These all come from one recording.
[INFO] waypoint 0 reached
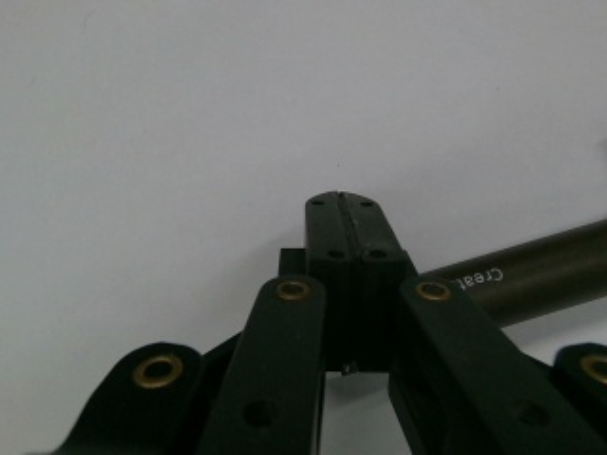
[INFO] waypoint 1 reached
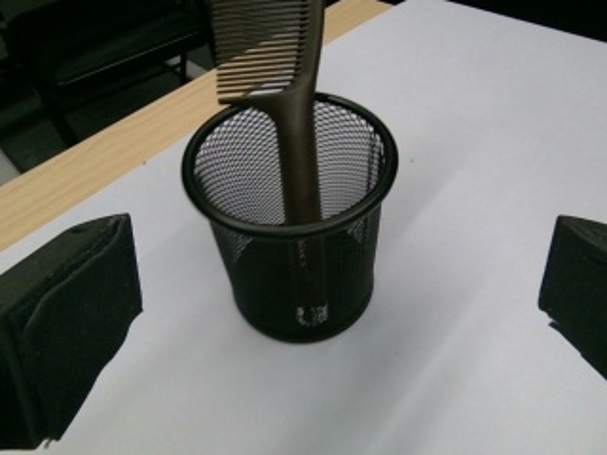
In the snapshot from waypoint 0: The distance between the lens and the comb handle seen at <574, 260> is 9.9 cm.
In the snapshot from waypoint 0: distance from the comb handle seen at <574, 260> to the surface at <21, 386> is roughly 15.5 cm
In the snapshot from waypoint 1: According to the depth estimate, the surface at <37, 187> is 34.0 cm from the camera.
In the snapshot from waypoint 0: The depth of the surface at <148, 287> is 12.7 cm.
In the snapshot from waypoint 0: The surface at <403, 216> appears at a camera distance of 12.5 cm.
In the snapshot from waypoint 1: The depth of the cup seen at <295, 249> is 15.5 cm.
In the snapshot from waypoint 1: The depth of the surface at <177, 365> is 21.5 cm.
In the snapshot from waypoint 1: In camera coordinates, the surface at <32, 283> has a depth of 6.4 cm.
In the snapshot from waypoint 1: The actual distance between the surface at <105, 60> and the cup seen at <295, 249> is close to 93.5 cm.
